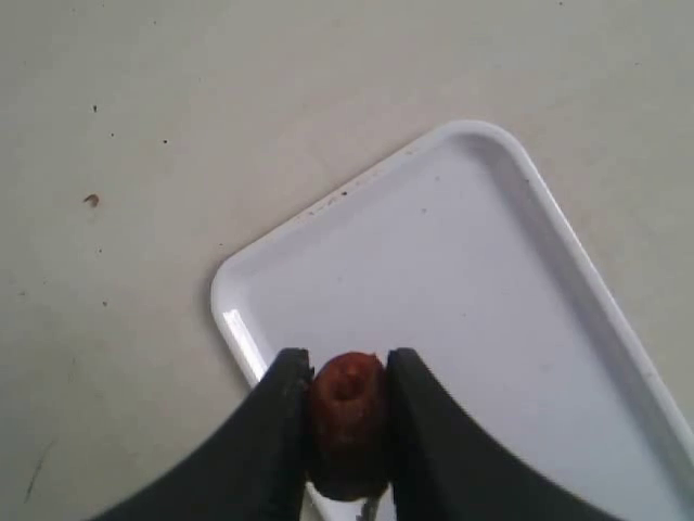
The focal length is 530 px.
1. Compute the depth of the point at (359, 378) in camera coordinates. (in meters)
Roughly 0.108 meters.
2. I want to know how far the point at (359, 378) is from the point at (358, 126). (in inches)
The distance is about 7.4 inches.
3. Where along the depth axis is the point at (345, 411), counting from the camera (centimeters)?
I'd estimate 9.9 centimeters.
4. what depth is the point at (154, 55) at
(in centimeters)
I'd say 30.7 centimeters.
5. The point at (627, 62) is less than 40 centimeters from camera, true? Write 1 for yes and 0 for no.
1
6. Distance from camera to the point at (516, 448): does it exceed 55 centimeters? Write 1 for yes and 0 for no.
0
